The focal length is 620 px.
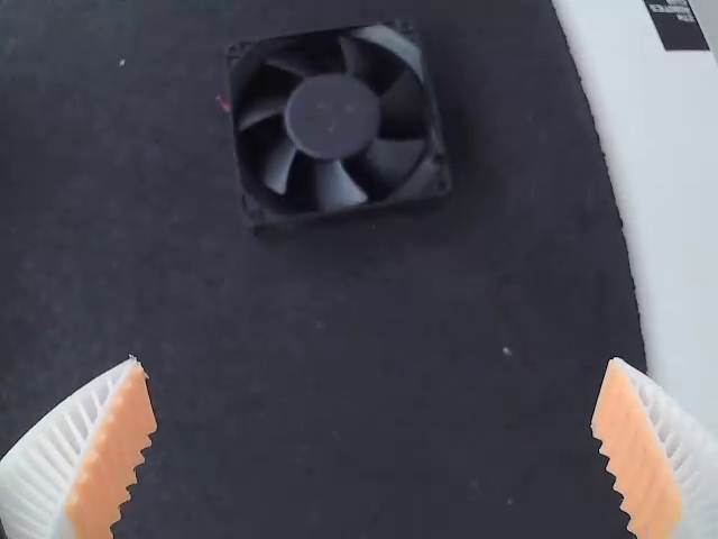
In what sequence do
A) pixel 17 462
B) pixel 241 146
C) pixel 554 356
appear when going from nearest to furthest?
pixel 17 462 → pixel 241 146 → pixel 554 356

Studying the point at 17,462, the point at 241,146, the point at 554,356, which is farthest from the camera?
the point at 554,356

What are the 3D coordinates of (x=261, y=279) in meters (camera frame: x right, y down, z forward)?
(-0.049, -0.002, 0.288)

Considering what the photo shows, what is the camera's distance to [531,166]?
1.001 feet

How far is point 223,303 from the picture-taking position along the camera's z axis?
0.286 metres

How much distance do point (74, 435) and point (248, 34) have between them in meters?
0.257

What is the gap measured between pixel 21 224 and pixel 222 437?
15.6 cm

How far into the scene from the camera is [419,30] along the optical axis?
1.013 ft

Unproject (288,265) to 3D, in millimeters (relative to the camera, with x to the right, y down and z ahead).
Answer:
(-37, -8, 290)

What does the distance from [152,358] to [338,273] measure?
0.099 m

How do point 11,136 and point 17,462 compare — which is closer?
point 17,462

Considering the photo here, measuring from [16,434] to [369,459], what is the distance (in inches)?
7.42

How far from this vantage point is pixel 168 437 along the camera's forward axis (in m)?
0.277

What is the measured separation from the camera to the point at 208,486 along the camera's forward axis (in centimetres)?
27.6

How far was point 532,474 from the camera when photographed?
0.290 meters

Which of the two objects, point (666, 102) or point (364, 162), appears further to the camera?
point (666, 102)

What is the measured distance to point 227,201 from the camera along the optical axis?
0.290 m

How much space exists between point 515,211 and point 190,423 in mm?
191

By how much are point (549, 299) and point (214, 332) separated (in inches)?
6.46

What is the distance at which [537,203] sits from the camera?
0.303 meters

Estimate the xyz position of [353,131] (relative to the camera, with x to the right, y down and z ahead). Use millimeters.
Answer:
(-6, -67, 267)

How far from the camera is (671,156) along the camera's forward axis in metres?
0.313

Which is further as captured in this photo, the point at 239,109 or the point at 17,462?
the point at 239,109
